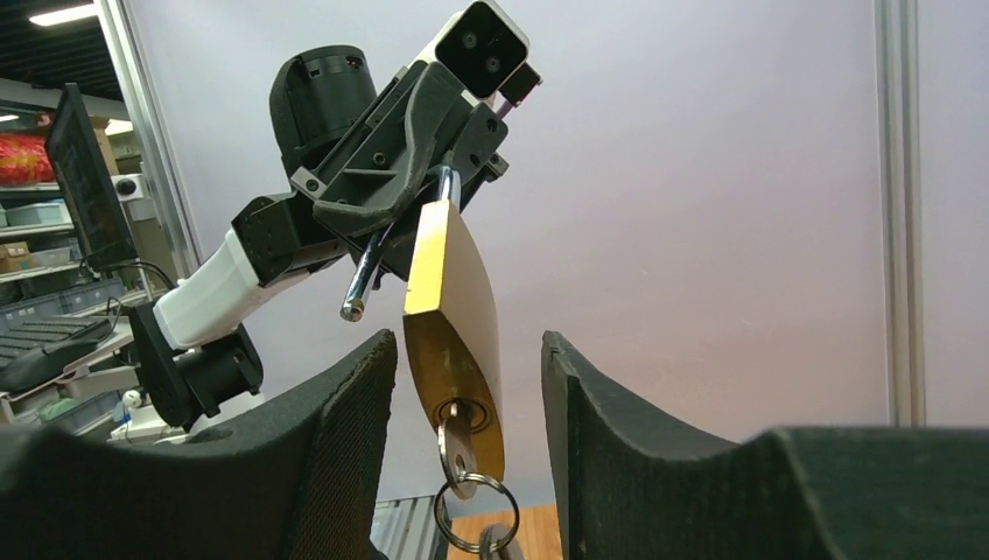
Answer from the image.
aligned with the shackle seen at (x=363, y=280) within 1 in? no
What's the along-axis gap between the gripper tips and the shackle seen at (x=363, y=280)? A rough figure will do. 4 cm
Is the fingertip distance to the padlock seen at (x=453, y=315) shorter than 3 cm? no
